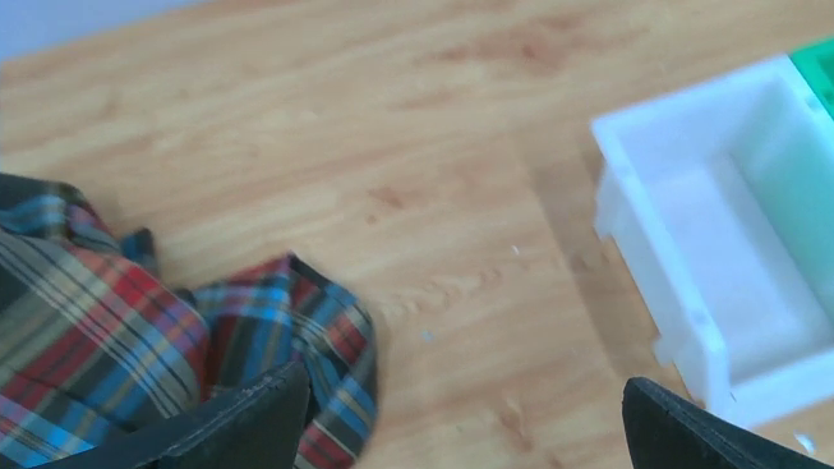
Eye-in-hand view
Question: To blur out the part of the plaid shirt at [67, 352] for privacy, which half of the image can stay sharp, right or left?
A. right
B. left
Answer: A. right

Question: Suppose two grippers wait at opposite side edges of the image. Which one, left or right, has the shorter reach to the plaid shirt at [67, 352]?
A. right
B. left
Answer: B. left

